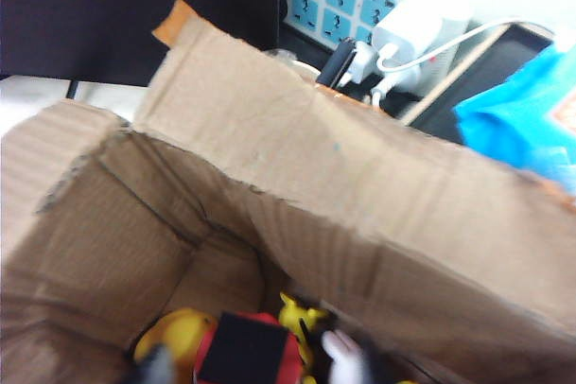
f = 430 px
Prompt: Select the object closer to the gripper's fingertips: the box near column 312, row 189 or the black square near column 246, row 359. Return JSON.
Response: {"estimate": "box"}

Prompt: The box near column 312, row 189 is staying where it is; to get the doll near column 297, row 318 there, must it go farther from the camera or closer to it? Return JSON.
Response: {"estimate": "closer"}

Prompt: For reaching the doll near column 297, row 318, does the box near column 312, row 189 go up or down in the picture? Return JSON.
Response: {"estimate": "down"}

